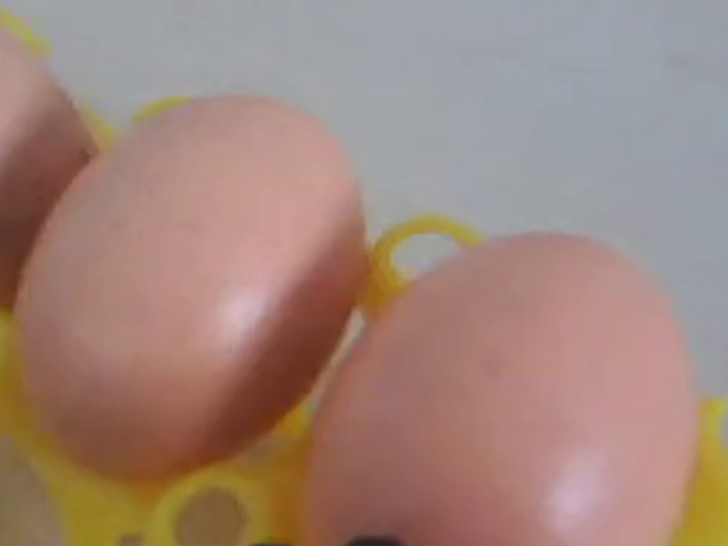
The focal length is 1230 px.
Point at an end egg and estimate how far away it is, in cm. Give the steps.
Position in the image: (509, 442)
Endpoints: (362, 337), (667, 545)
Size in pixels = √((667 - 362)² + (545 - 337)²) = 369 px
Physical size ≈ 4.1 cm
Distance = focal length · physical size / size in pixels = 1230 · 4.1 / 369 = 13.7 cm
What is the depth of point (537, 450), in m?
0.125
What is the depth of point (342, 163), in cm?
16.2
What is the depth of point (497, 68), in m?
0.257
